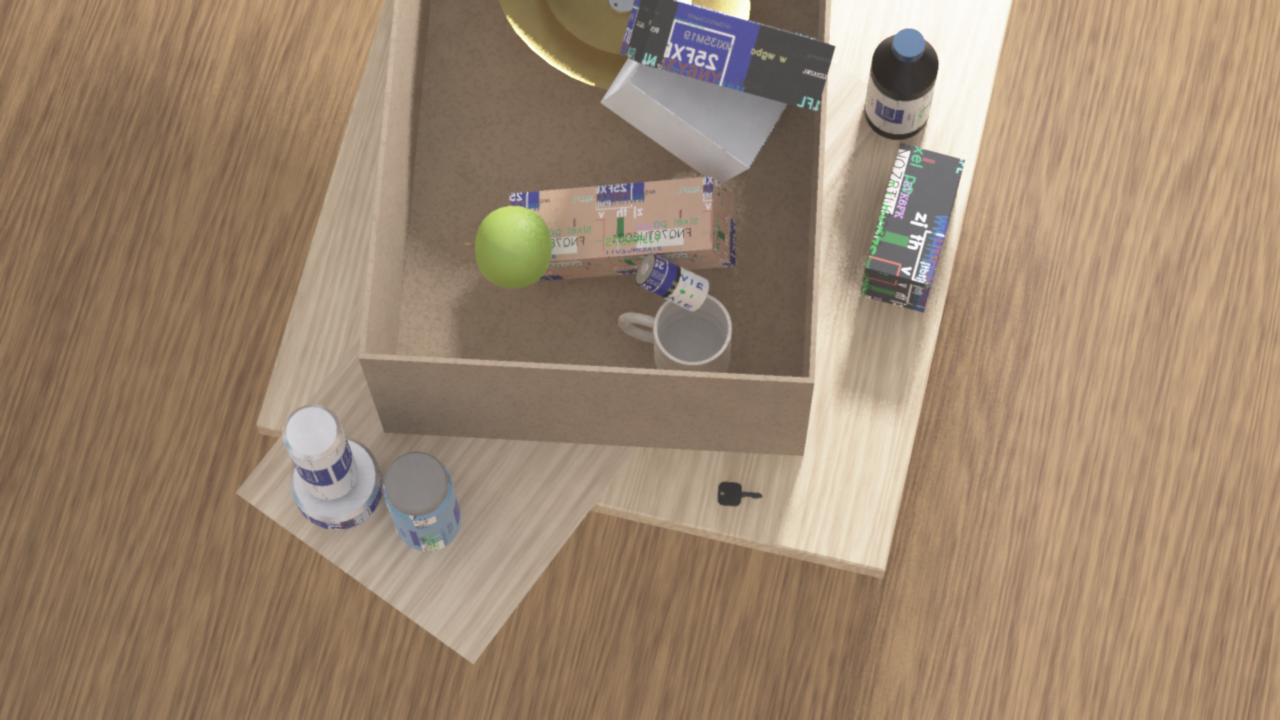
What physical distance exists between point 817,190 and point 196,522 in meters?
1.29

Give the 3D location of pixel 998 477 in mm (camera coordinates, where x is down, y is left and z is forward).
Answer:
(149, -455, 3458)

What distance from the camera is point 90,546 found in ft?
11.31

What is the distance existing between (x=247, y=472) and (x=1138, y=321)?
3.810 ft

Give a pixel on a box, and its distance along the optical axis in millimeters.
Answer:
(728, 51), 2416 millimeters

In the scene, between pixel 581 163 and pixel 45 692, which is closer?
pixel 581 163

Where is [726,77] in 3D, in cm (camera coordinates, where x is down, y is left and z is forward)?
(-25.1, -7.7, 242.0)

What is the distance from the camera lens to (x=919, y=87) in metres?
2.58

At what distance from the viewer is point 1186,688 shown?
3367mm

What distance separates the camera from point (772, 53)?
242.4cm

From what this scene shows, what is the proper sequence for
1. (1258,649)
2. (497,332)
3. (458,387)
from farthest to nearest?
(1258,649) > (497,332) > (458,387)

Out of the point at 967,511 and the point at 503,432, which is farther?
the point at 967,511

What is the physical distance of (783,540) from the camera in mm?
2560

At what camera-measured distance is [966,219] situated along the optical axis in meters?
3.57

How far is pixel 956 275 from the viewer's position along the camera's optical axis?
3.55 m

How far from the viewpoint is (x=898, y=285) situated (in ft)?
8.47

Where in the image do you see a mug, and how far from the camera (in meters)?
(686, 336), 2.619 meters

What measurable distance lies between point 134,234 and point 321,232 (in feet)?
3.22

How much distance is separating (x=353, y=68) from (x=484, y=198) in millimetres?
1035
